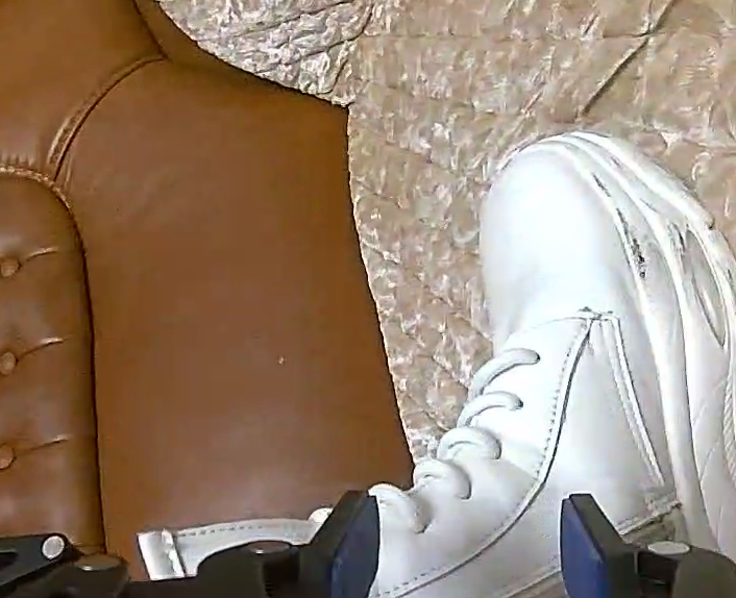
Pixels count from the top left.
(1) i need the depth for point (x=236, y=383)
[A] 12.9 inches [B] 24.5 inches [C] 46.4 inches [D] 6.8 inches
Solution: [B] 24.5 inches
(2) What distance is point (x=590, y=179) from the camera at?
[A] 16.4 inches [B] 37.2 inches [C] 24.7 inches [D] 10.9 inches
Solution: [D] 10.9 inches
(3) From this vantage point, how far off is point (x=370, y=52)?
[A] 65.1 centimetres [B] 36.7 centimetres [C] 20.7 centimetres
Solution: [A] 65.1 centimetres
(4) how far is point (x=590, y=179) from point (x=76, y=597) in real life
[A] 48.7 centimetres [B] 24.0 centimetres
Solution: [B] 24.0 centimetres
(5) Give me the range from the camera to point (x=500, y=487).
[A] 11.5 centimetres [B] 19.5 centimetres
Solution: [B] 19.5 centimetres
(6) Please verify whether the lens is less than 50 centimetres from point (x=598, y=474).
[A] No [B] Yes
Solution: [B] Yes
